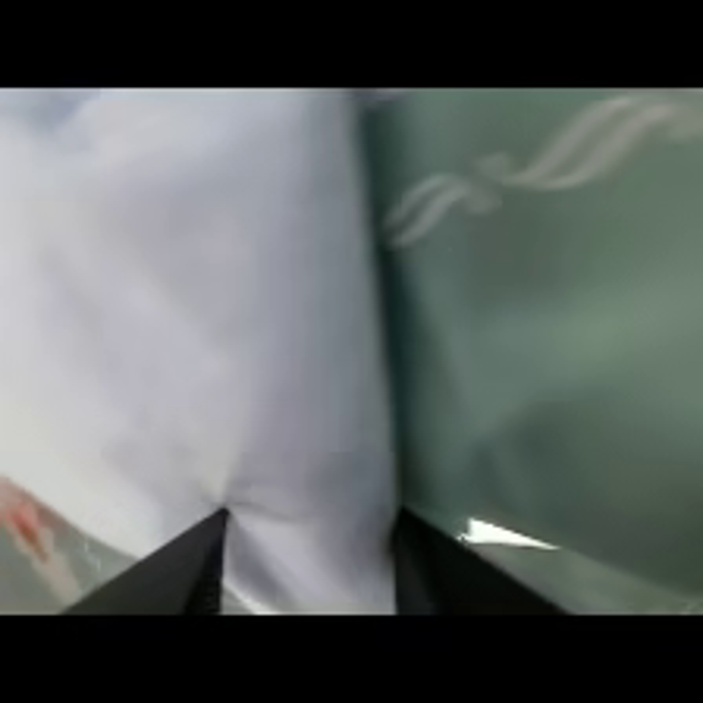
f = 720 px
Depth of the point at 588,196 from the viewer in mm? Approx. 117 mm
Report the depth value at the point at 519,331. [mm] Approx. 138 mm
Let me know the depth of the point at 553,327. [mm] Approx. 132 mm
